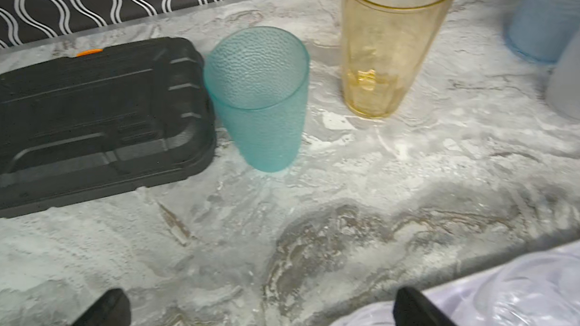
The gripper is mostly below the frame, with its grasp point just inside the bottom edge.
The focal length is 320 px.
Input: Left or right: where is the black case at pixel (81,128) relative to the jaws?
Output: left
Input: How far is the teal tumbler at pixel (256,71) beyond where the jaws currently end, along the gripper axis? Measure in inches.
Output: 8.0
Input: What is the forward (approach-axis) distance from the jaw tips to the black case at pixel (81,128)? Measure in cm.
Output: 19.5
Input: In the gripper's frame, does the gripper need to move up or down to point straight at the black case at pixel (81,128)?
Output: down
